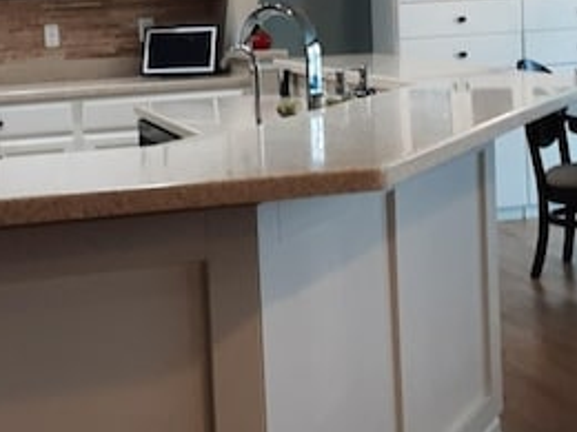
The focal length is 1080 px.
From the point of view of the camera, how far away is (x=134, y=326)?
1.82m

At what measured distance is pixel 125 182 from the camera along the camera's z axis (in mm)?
1645

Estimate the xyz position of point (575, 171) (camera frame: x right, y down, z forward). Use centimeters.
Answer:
(117, -19, 448)

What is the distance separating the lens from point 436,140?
1977 millimetres

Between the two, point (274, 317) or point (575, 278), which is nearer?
point (274, 317)

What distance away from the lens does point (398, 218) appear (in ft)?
7.83

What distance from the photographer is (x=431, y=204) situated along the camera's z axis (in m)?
2.57

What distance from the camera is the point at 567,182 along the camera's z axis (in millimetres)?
4438

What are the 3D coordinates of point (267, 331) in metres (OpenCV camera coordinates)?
(-0.04, 0.20, 1.90)

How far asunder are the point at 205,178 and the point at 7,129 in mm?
3113

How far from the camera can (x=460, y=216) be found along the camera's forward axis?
9.03 feet

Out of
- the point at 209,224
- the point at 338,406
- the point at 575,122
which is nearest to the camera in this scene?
the point at 209,224

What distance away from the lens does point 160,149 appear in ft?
6.50

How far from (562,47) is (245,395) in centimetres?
420

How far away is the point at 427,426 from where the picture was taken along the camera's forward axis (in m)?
2.61

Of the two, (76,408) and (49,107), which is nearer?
(76,408)

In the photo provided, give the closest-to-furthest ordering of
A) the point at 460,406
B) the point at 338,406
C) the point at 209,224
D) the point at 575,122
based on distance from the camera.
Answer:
the point at 209,224
the point at 338,406
the point at 460,406
the point at 575,122

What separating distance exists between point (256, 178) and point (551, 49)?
13.9ft

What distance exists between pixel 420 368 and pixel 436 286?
201 mm

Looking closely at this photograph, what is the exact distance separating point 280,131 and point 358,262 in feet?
1.03

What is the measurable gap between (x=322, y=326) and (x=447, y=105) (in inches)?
26.4

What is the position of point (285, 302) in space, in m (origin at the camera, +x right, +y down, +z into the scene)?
(-0.01, 0.15, 1.95)

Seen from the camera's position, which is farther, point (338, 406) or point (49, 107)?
point (49, 107)
